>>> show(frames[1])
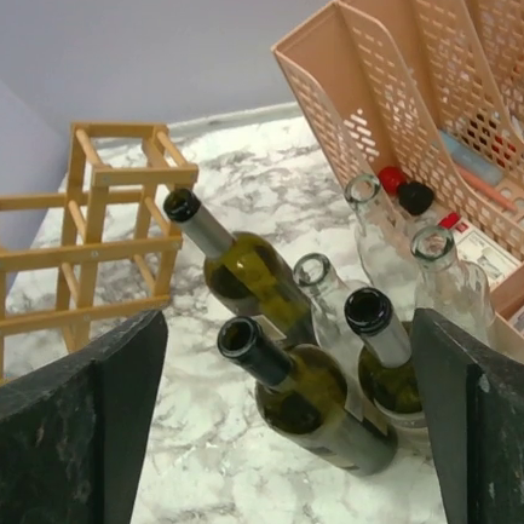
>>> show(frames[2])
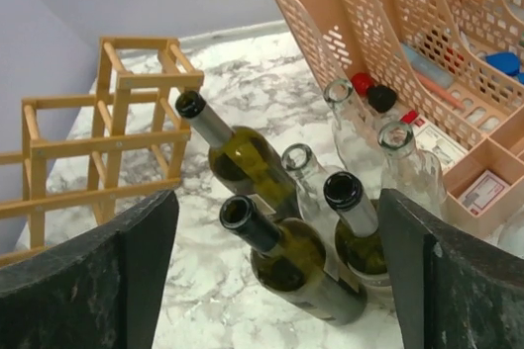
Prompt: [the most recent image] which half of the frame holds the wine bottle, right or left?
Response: right

